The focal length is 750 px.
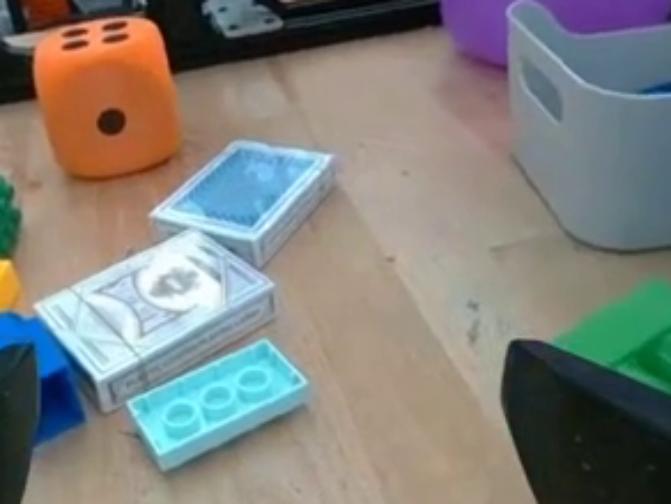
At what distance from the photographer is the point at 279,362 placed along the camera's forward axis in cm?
29.7

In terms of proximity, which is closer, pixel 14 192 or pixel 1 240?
pixel 1 240

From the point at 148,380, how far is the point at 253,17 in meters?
0.403

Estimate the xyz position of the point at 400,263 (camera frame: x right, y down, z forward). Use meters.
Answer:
(0.030, 0.005, 0.369)

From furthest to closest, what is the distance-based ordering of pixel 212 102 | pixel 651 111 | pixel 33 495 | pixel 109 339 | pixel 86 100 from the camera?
pixel 212 102 → pixel 86 100 → pixel 651 111 → pixel 109 339 → pixel 33 495

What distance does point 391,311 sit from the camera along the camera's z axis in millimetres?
340

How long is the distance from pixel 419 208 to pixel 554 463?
0.314m

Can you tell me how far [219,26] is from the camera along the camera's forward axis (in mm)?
601

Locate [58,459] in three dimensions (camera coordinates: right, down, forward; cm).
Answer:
(-10.6, 8.0, 27.2)

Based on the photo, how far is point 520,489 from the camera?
0.866ft

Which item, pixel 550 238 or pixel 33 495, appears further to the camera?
pixel 550 238

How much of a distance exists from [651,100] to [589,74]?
14.1 cm

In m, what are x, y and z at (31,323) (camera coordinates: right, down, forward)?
(-0.127, 0.030, 0.294)

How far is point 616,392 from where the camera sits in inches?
3.62

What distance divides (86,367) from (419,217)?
19.4 cm

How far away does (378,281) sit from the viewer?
358 millimetres

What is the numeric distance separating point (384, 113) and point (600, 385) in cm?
42.7

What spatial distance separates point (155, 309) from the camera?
1.036ft

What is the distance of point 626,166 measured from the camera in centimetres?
34.2

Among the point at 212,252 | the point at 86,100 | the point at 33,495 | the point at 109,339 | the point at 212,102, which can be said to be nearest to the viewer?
the point at 33,495

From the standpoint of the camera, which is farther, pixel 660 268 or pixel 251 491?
pixel 660 268

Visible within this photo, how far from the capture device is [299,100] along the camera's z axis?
0.535 metres

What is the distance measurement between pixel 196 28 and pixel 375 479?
0.429 m
